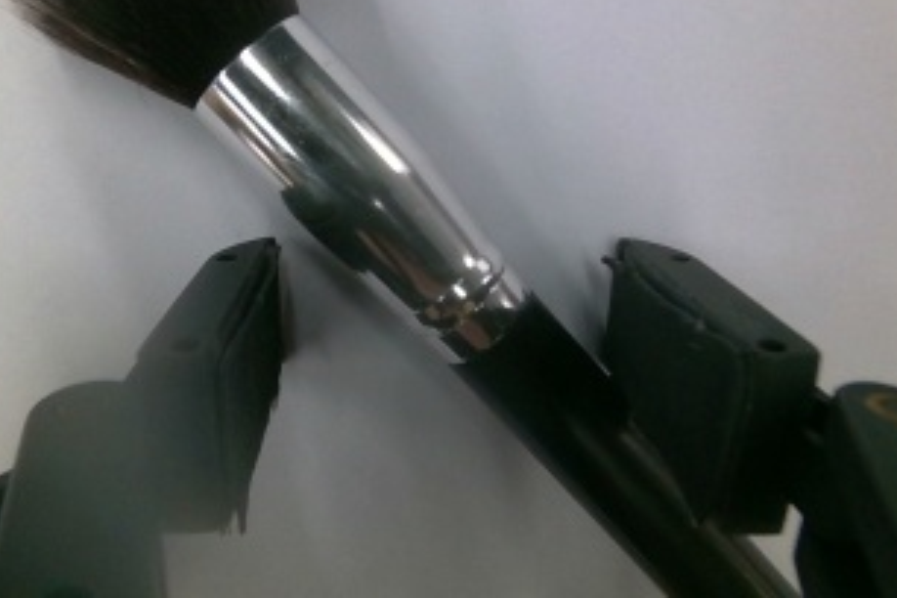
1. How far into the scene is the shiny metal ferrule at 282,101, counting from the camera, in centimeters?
8
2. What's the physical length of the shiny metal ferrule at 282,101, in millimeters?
49
